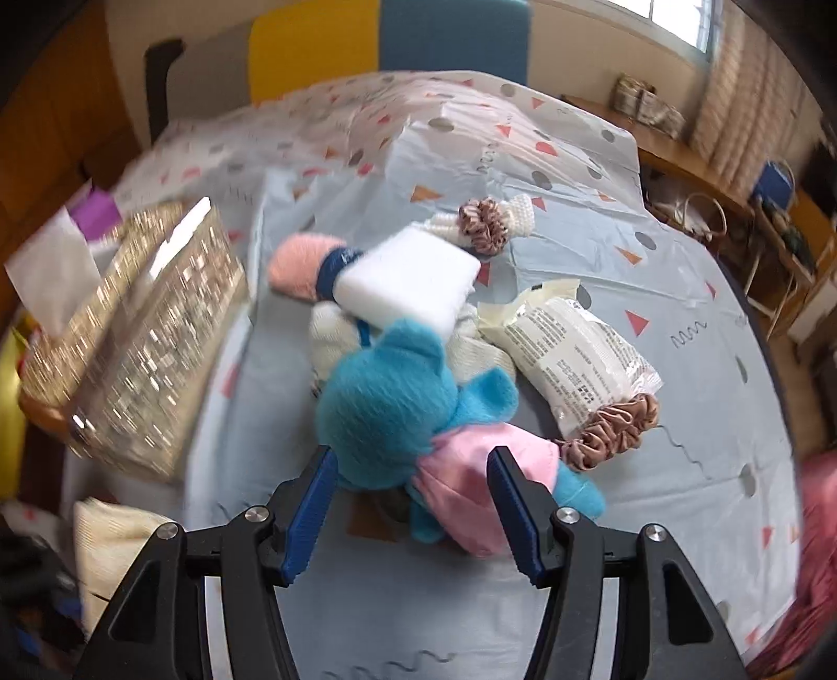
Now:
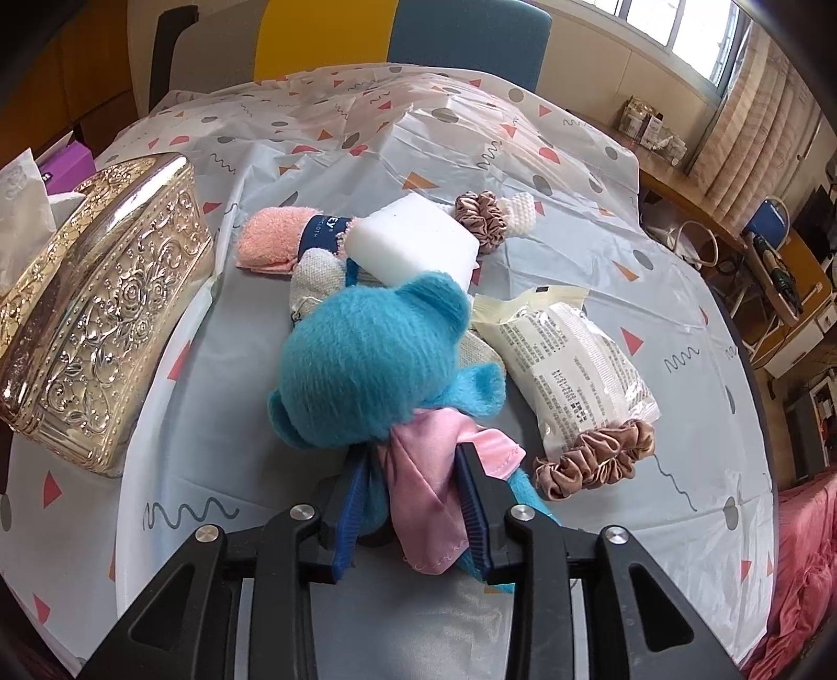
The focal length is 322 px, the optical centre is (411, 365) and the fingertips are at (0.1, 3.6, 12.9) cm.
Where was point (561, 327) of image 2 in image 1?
[558, 320]
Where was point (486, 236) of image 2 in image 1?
[490, 241]
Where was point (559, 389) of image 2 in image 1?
[565, 377]
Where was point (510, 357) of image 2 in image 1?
[518, 355]
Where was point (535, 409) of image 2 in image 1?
[547, 397]
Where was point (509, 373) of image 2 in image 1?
[519, 369]
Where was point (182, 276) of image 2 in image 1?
[222, 306]
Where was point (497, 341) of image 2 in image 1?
[504, 343]
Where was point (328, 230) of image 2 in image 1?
[342, 263]
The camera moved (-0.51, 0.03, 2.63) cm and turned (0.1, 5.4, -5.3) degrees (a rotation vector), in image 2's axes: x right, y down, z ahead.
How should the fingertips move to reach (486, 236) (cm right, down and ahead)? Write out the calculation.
In image 1: (490, 241)
Lens distortion: too large to triangulate
Depth by eye ~ 21.4 cm
Right of the camera ~ 5.4 cm
Down from the camera ~ -9.2 cm
From the fingertips = (right, down, depth) - fingertips = (5.4, -9.2, 21.4) - (0.1, 3.6, 12.9) = (5.3, -12.8, 8.5) cm
Between the fingers? no
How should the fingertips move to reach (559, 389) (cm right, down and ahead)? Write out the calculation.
In image 1: (565, 377)
Lens distortion: small
With the camera's turn undone = (565, 377) rotated by (-0.1, -5.4, 5.3) degrees = (528, 389)
Disparity in x = 528 - 559 = -31 px
Pixels from centre = 528 - 411 = 117 px
Depth = (focal length * move right - pixels from centre * move ahead) / disparity = (322 * (-0.51) - 117 * 2.63) / (-31) = (-164.22 - 307.71) / (-31) = -471.93 / (-31) = 15.2 cm
Right of the camera ~ 7.6 cm
Down from the camera ~ 1.3 cm
From the fingertips = (right, down, depth) - fingertips = (7.6, 1.3, 15.2) - (0.1, 3.6, 12.9) = (7.5, -2.3, 2.3) cm
Between the fingers? no
